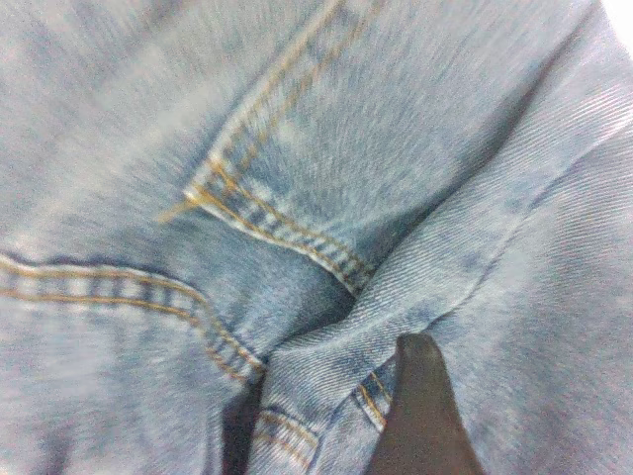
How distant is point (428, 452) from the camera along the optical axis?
0.08 metres

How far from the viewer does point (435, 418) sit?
0.307 feet

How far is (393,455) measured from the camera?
0.273 feet

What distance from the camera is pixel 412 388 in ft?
0.34

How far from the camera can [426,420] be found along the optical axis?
9.3 cm

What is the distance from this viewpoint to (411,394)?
0.10 meters
